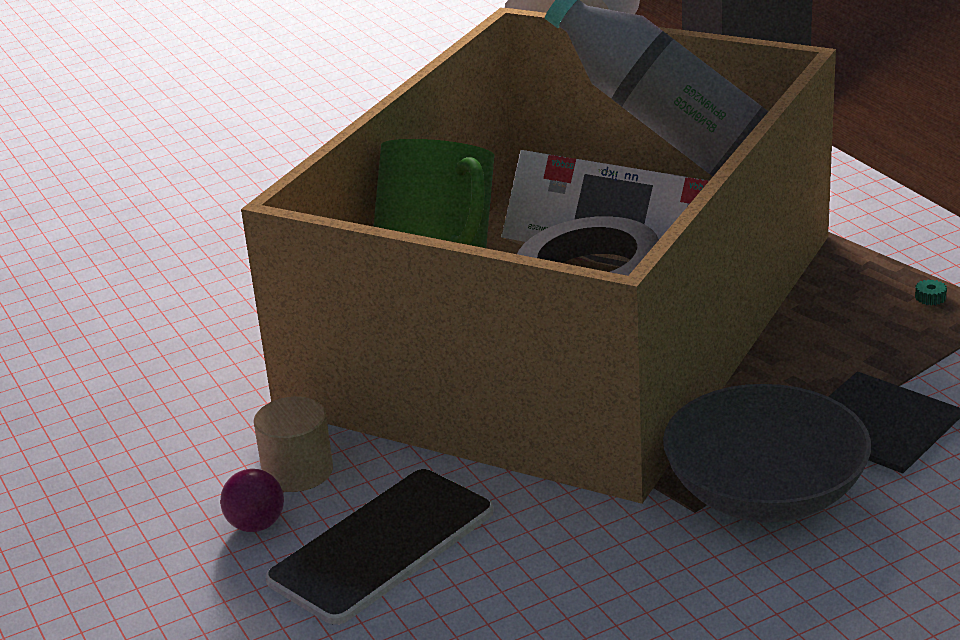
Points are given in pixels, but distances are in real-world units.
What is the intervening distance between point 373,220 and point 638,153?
0.891 ft

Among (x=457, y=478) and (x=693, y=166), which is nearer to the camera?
(x=457, y=478)

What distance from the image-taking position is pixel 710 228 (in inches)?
46.83

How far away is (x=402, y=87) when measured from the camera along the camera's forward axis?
1.37 m

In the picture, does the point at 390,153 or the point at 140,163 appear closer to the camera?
the point at 390,153

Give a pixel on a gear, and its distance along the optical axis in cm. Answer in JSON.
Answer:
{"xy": [930, 292], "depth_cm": 136.0}

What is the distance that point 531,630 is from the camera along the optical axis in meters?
1.07

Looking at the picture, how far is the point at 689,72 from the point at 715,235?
0.19 m

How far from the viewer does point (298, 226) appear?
119.5cm

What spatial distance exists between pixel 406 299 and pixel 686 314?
191 millimetres

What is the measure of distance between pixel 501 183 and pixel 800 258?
0.29 metres

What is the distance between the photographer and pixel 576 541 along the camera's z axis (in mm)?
1146

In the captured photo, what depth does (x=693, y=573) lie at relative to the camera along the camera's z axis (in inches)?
43.69

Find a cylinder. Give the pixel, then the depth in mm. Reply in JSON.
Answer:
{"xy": [294, 442], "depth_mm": 1191}

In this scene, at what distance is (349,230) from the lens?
3.853ft

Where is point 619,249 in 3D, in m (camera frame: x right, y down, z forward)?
(0.107, -0.054, 1.335)

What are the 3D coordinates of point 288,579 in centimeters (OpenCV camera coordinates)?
(-12.4, 16.7, 111.9)

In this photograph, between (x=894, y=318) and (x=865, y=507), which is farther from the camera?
(x=894, y=318)

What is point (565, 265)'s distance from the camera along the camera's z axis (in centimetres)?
111.3
